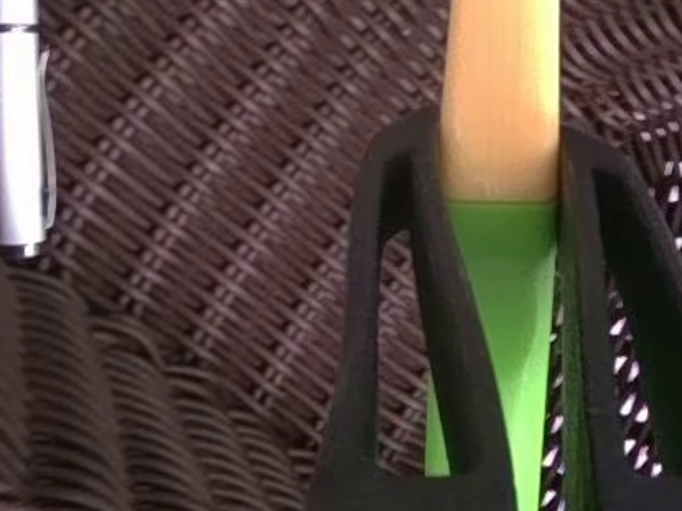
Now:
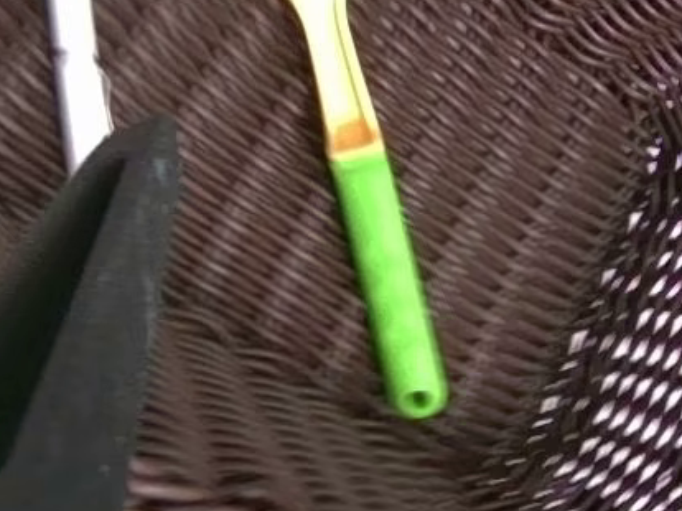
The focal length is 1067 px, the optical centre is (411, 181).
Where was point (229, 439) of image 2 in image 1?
[153, 480]
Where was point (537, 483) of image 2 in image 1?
out of view
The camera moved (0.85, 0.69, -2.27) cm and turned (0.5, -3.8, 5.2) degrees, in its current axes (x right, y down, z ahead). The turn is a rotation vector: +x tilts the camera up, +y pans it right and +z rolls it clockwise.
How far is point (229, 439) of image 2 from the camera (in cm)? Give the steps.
In image 1: (153, 480)
Lens distortion: small
Corrected for the turn = (153, 480) rotated by (-0.5, 3.8, -5.2) degrees = (254, 505)
Parallax in y = 505 − 439 = 66 px
Pixels from centre = 505 − 181 = 324 px
Depth = (focal length × move down − pixels from centre × move ahead) ÷ parallax = (1067 × 0.69 − 324 × (-2.27)) ÷ 66 = (736.23 − (-735.48)) ÷ 66 = 1471.71 ÷ 66 = 22.3 cm
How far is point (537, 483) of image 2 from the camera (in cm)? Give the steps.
In image 1: out of view, so can't triangulate
Depth ≈ 31.2 cm
